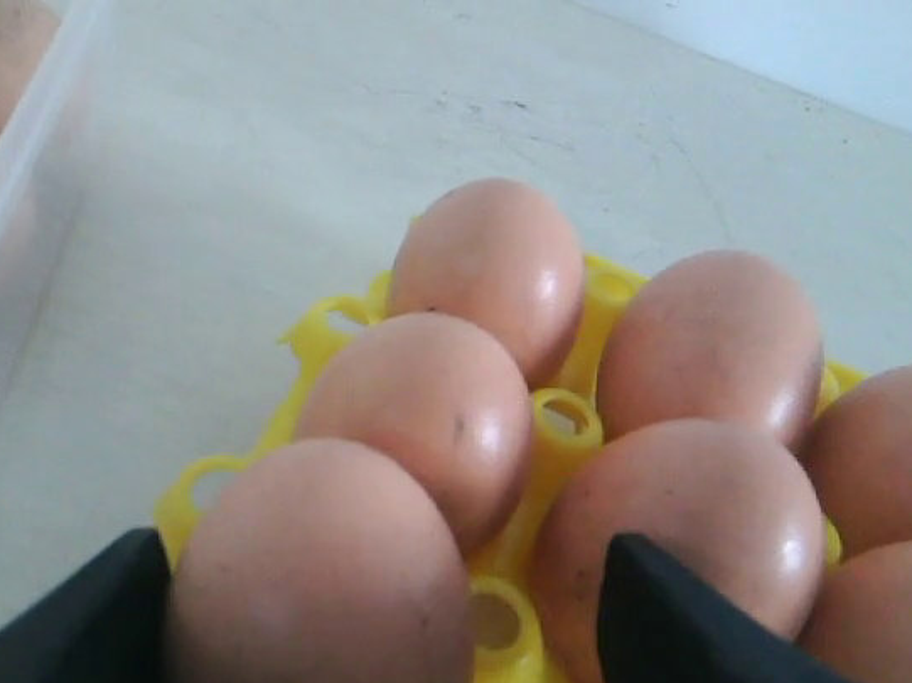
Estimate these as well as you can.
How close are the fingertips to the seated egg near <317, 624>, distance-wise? 3.0 centimeters in a straight line.
